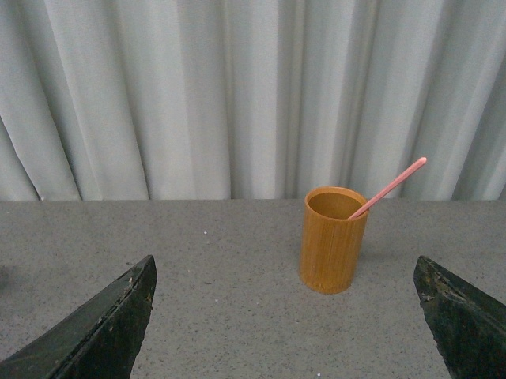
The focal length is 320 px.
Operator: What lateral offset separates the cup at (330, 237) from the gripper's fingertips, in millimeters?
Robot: Right: 87 mm.
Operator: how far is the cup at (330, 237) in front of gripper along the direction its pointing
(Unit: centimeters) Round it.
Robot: 23 cm.
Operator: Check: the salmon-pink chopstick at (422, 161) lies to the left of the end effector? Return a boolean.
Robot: False
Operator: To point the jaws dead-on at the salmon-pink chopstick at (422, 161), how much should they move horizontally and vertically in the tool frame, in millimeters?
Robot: Right: 168 mm, down: 65 mm.
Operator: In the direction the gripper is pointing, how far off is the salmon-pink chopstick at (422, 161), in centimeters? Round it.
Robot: 22 cm.
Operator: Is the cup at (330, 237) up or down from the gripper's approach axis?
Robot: Down.
